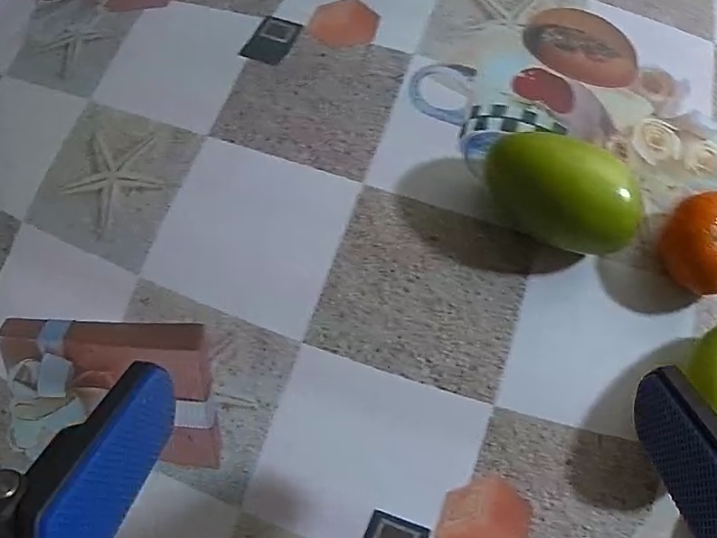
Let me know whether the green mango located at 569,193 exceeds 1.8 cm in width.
yes

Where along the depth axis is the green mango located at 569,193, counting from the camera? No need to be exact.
0.17 m

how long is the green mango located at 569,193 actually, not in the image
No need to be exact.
0.06 m

